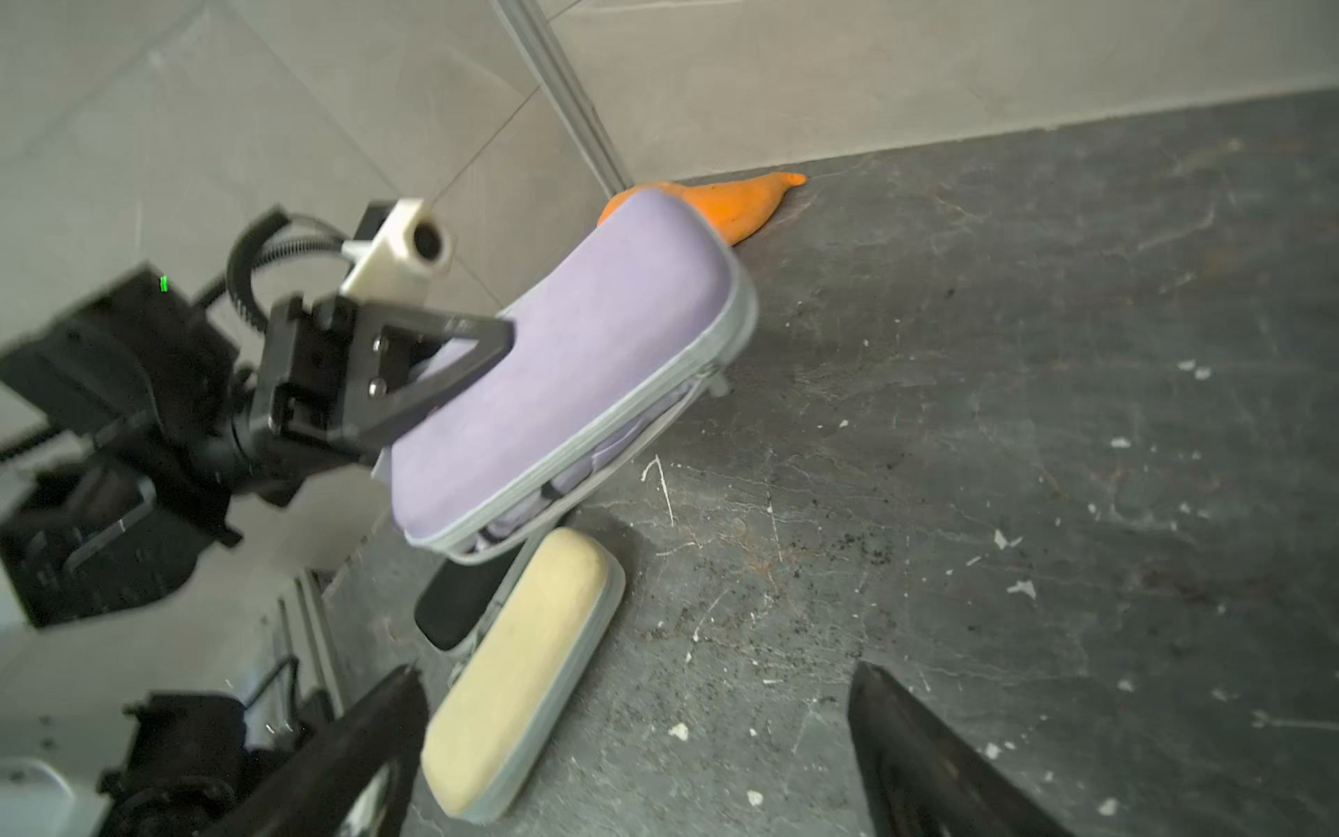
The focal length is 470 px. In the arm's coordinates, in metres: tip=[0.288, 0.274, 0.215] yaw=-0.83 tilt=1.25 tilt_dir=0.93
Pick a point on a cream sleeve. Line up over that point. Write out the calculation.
Cream sleeve: pixel (522, 667)
Going straight down, the gripper lands at: (846, 801)
Gap right in the picture ≈ -0.180 m
Gap up in the picture ≈ 0.068 m
Picture right, in the arm's axes = (cos(yaw), sin(yaw)) = (cos(-0.83), sin(-0.83)) = (0.675, -0.738)
Picture up, in the arm's axes = (-sin(yaw), cos(yaw)) = (0.738, 0.675)
Move = gap right × picture right + gap up × picture up = -0.180 × (0.675, -0.738) + 0.068 × (0.738, 0.675) = (-0.071, 0.179) m
Target = tip + move = (0.288, 0.274) + (-0.071, 0.179) = (0.217, 0.453) m
Distance to move = √((-0.071)² + 0.179²) = 0.193 m
Lined up already (within 0.02 m)? 0.193 ≥ 0.02, so no
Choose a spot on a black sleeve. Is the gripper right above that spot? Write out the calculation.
Black sleeve: pixel (461, 602)
Going straight down, the gripper lands at: (846, 801)
Gap right in the picture ≈ -0.258 m
Gap up in the picture ≈ 0.124 m
Picture right, in the arm's axes = (cos(yaw), sin(yaw)) = (cos(-0.83), sin(-0.83)) = (0.675, -0.738)
Picture up, in the arm's axes = (-sin(yaw), cos(yaw)) = (0.738, 0.675)
Move = gap right × picture right + gap up × picture up = -0.258 × (0.675, -0.738) + 0.124 × (0.738, 0.675) = (-0.083, 0.274) m
Target = tip + move = (0.288, 0.274) + (-0.083, 0.274) = (0.205, 0.548) m
Distance to move = √((-0.083)² + 0.274²) = 0.286 m
Lined up (within 0.02 m)? 0.286 ≥ 0.02, so no
